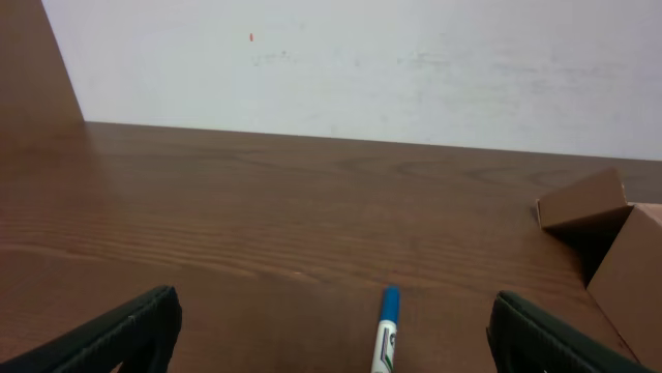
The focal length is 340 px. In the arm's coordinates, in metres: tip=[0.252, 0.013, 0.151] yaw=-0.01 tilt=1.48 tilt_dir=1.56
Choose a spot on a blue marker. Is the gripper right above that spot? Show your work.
Blue marker: at (387, 327)
Spot straight below the gripper: below the image
Gap right in the image ≈ 0.049 m
Gap up in the image ≈ 0.106 m
Image right, in the arm's axes = (cos(yaw), sin(yaw)) = (cos(-0.01), sin(-0.01)) = (1.000, -0.010)
Image up, in the arm's axes = (-sin(yaw), cos(yaw)) = (0.010, 1.000)
Move = gap right * image right + gap up * image up = 0.049 * (1.000, -0.010) + 0.106 * (0.010, 1.000) = (0.050, 0.106) m
Target = tip + move = (0.252, 0.013) + (0.050, 0.106) = (0.302, 0.119) m
Length of the move = sqrt(0.050^2 + 0.106^2) = 0.117 m
Lined up (within 0.02 m)? 0.117 >= 0.02, so no
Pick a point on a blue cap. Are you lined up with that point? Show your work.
Blue cap: at (391, 293)
Spot straight below the gripper: below the image
Gap right in the image ≈ 0.059 m
Gap up in the image ≈ 0.148 m
Image right, in the arm's axes = (cos(yaw), sin(yaw)) = (cos(-0.01), sin(-0.01)) = (1.000, -0.010)
Image up, in the arm's axes = (-sin(yaw), cos(yaw)) = (0.010, 1.000)
Move = gap right * image right + gap up * image up = 0.059 * (1.000, -0.010) + 0.148 * (0.010, 1.000) = (0.060, 0.147) m
Target = tip + move = (0.252, 0.013) + (0.060, 0.147) = (0.312, 0.160) m
Length of the move = sqrt(0.060^2 + 0.147^2) = 0.159 m
Lined up (within 0.02 m)? 0.159 >= 0.02, so no
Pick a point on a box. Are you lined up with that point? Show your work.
Box: at (610, 227)
Spot straight below the gripper: below the image
Gap right in the image ≈ 0.277 m
Gap up in the image ≈ 0.197 m
Image right, in the arm's axes = (cos(yaw), sin(yaw)) = (cos(-0.01), sin(-0.01)) = (1.000, -0.010)
Image up, in the arm's axes = (-sin(yaw), cos(yaw)) = (0.010, 1.000)
Move = gap right * image right + gap up * image up = 0.277 * (1.000, -0.010) + 0.197 * (0.010, 1.000) = (0.279, 0.194) m
Target = tip + move = (0.252, 0.013) + (0.279, 0.194) = (0.531, 0.207) m
Length of the move = sqrt(0.279^2 + 0.194^2) = 0.340 m
Lined up (within 0.02 m)? 0.340 >= 0.02, so no
